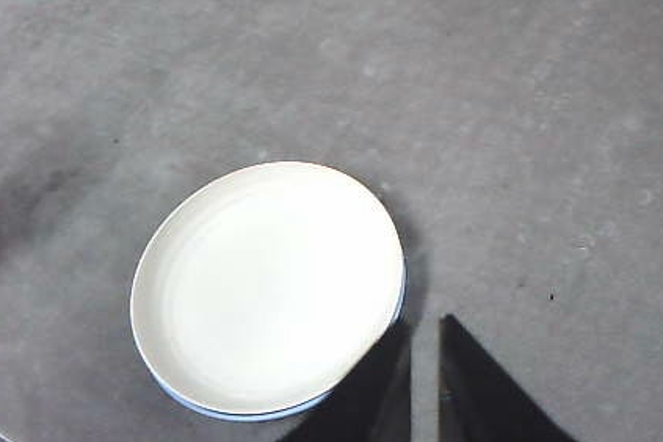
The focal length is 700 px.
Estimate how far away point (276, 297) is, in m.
0.541
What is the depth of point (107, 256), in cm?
58.9
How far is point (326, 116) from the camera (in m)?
0.656
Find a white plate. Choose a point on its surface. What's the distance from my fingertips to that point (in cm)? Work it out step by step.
Where the fingertips would meet: at (427, 341), depth ≈ 12.3 cm
White plate: at (268, 282), depth ≈ 55.0 cm
Ahead = object depth - fingertip depth = 55.0 - 12.3 = 42.7 cm
Right of the fingertips ≈ -12.0 cm
Down from the fingertips ≈ 5.7 cm
Distance = √(ahead² + right² + down²) = √(42.7² + (-12.0)² + 5.7²) = 44.7 cm
